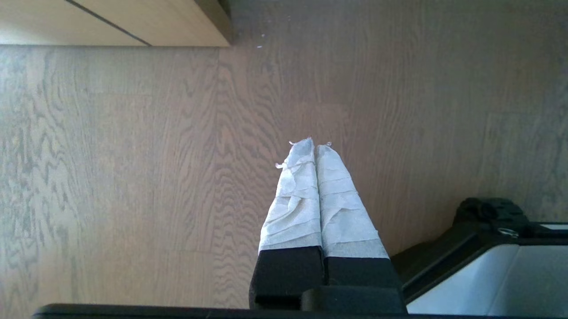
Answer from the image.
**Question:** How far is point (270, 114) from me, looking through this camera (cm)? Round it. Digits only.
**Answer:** 59

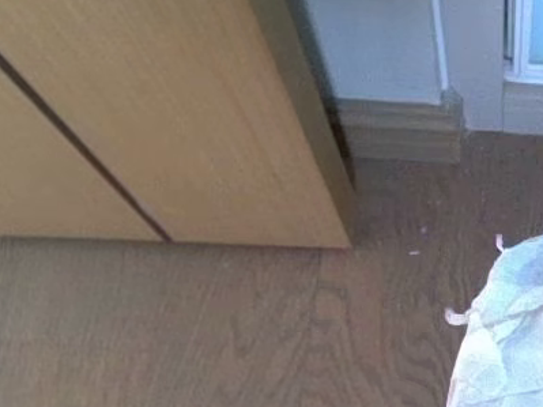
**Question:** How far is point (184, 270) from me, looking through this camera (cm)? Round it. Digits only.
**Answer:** 82

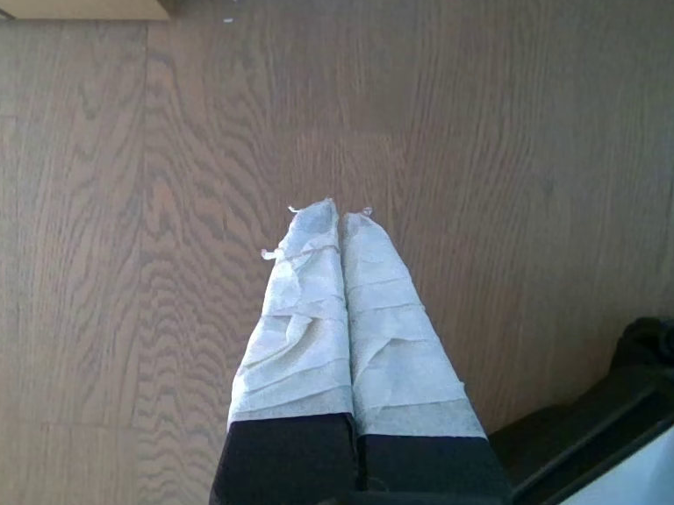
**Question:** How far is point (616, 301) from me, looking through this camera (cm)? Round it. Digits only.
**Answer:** 63

